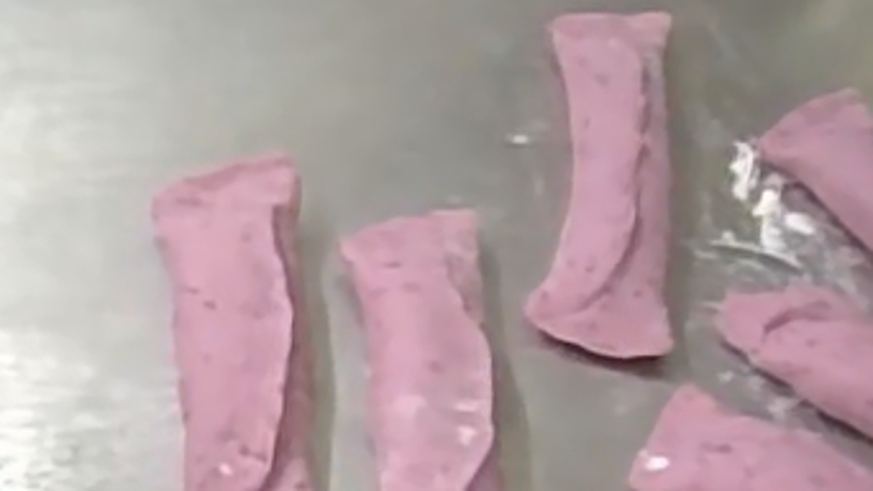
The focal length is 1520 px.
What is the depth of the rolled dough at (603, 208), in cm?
57.4
